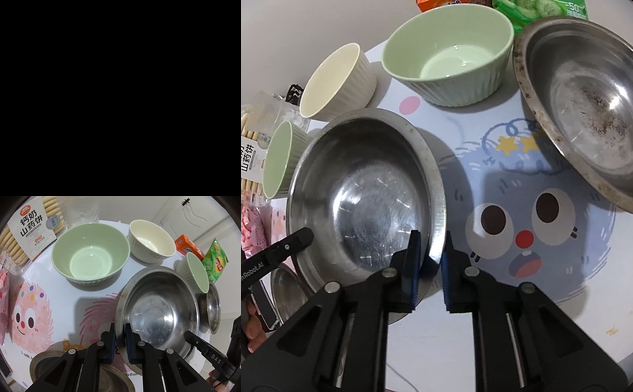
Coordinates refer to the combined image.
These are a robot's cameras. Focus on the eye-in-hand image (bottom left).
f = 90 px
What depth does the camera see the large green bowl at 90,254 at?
I'd say 17.0 centimeters.

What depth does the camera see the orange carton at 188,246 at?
20.6 centimeters or so.

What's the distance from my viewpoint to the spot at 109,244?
The camera is 15.1 centimeters from the spot at 109,244.

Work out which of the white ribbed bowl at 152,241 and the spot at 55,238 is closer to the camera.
The spot at 55,238 is closer.

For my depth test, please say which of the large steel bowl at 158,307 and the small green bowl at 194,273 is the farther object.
The small green bowl is further.

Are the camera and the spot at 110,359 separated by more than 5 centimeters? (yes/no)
Yes

